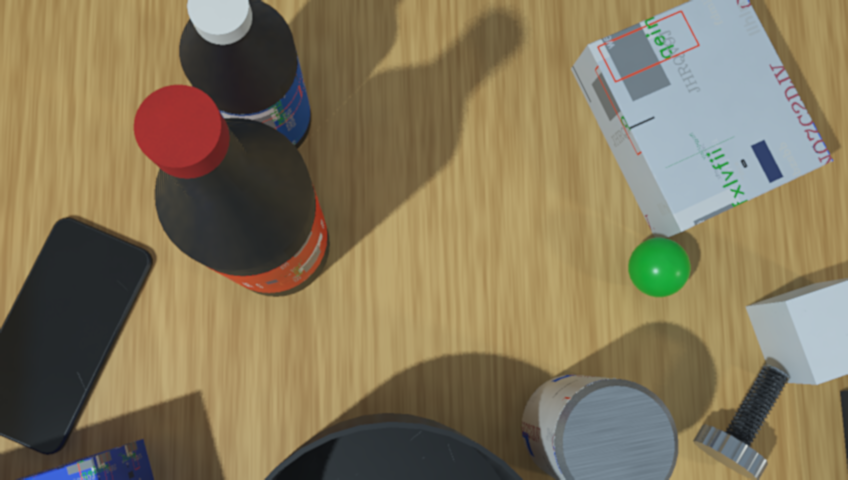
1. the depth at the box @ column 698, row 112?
55.9 cm.
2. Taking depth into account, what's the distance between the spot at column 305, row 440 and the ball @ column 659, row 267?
27.3 cm.
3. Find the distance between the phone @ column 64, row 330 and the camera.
54.9 cm.
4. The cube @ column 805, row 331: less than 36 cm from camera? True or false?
False.
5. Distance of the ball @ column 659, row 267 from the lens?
54.9 cm.
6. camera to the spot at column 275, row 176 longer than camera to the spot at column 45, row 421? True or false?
False.
